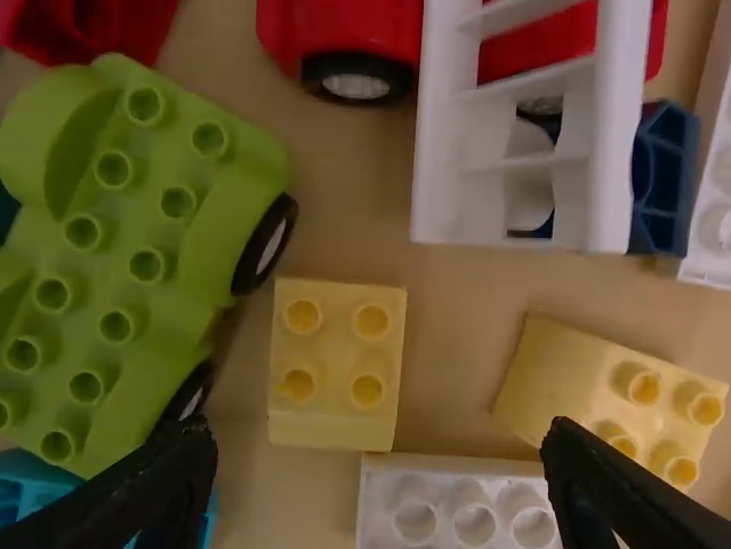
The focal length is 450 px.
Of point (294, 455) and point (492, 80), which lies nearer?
point (492, 80)

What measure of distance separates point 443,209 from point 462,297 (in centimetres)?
3.8

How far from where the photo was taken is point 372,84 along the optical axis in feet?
0.348

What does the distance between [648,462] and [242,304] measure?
11.5cm

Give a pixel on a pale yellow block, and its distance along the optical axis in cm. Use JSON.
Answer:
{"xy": [337, 365], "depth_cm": 10.8}

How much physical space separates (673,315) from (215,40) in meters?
0.152

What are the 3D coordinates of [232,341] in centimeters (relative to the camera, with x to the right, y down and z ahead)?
(-4.1, 1.8, 12.8)

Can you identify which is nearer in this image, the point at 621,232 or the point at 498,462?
the point at 621,232

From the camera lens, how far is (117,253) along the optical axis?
104 millimetres

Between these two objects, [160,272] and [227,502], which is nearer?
[160,272]

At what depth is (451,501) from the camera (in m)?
0.121

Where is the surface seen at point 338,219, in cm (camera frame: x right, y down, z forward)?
(-1.0, -1.7, 12.6)

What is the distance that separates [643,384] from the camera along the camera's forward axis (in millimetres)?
111

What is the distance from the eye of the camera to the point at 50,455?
0.106m

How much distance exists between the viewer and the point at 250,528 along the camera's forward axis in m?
0.133

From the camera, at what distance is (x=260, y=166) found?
10.3 centimetres

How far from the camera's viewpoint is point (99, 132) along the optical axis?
4.04 inches

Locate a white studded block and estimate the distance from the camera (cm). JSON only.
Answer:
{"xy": [457, 510], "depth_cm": 11.9}
